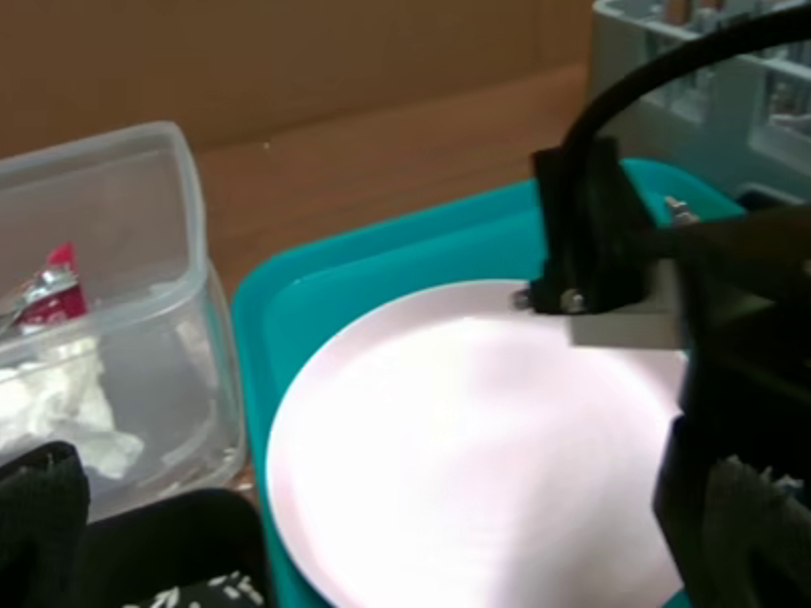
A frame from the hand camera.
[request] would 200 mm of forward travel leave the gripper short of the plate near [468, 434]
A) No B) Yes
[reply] A
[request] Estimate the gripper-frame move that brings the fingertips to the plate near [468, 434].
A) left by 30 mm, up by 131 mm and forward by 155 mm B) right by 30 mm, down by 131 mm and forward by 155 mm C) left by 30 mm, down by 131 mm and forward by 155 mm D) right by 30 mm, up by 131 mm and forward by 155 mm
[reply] B
